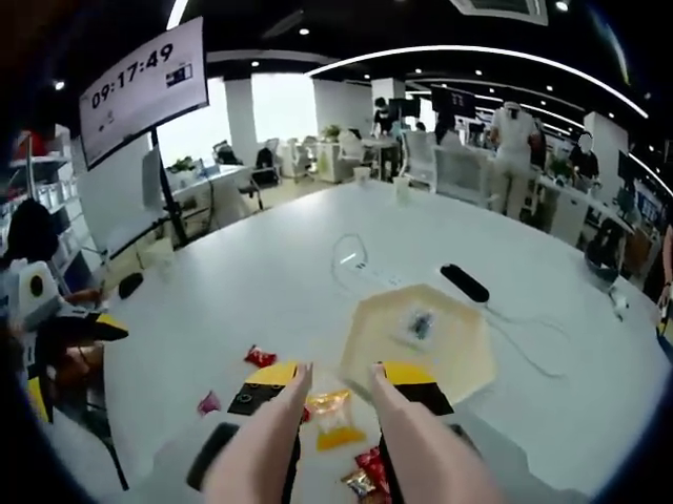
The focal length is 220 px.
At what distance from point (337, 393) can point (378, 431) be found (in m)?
0.069

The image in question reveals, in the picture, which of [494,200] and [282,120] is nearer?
[494,200]

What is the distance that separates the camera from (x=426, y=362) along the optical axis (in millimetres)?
257

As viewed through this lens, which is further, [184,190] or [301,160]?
[301,160]

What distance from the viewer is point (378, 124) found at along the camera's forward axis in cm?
390.0

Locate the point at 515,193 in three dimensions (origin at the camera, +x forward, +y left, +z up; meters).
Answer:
(1.545, -1.645, 0.619)

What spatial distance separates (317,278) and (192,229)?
3139 mm

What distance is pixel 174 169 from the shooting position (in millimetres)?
1885

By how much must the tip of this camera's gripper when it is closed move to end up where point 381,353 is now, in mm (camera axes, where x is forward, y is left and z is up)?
(150, -43, -71)

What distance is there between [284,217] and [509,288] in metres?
0.661

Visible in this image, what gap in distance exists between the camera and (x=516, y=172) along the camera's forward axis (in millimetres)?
1434

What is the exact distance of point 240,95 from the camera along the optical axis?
3.450 m

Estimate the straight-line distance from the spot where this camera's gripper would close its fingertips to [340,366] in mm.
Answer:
143

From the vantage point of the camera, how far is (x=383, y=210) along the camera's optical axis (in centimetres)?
70.7

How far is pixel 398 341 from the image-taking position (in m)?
0.287

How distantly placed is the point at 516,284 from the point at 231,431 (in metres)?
0.521

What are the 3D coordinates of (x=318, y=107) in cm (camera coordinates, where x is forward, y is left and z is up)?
(472.2, 57.4, 389.5)

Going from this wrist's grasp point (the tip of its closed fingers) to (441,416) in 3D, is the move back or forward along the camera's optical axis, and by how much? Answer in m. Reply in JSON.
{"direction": "back", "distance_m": 0.071}

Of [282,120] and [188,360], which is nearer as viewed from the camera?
[188,360]

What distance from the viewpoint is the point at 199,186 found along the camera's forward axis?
1690 millimetres

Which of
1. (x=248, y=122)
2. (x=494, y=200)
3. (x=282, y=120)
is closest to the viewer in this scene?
(x=494, y=200)

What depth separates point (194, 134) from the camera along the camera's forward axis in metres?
3.209

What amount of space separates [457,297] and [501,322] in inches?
3.73

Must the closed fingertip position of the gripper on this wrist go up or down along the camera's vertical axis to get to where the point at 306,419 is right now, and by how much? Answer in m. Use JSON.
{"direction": "down", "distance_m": 0.130}

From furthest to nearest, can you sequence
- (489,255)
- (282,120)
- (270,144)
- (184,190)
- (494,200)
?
(282,120) → (270,144) → (184,190) → (494,200) → (489,255)

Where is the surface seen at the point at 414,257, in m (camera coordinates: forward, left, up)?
(0.469, -0.163, 0.004)

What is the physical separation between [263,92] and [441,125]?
415.8 centimetres
